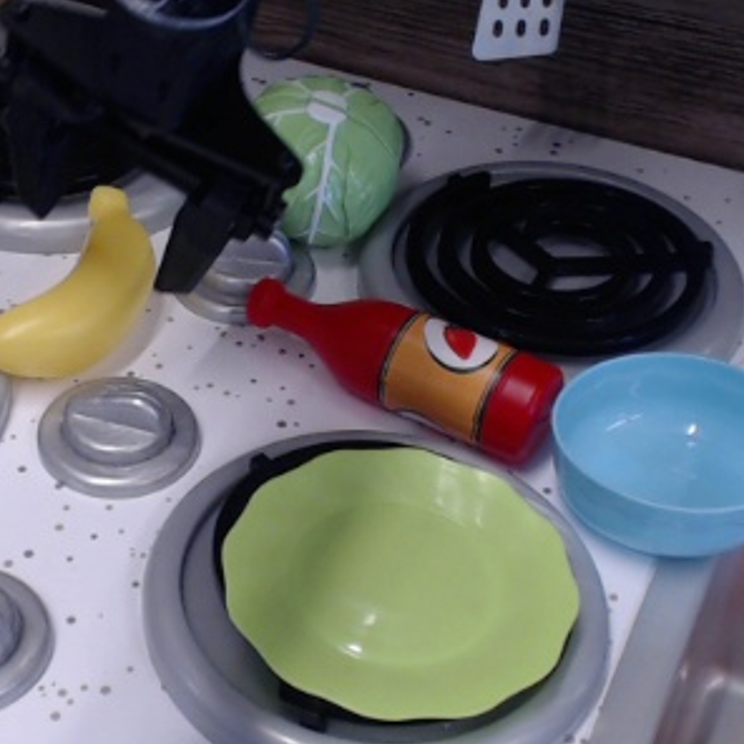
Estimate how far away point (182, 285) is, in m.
0.481
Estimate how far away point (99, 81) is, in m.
0.437
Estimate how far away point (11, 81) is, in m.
0.454
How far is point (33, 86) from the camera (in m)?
0.454
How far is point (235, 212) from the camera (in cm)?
45.1
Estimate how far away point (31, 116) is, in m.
0.458
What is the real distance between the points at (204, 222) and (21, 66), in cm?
7.2
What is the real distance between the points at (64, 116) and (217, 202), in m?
0.058
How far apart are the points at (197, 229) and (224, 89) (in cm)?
4.2
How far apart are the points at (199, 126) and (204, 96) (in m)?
0.012
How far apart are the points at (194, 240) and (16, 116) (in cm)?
6.6
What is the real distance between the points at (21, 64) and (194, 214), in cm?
6.9
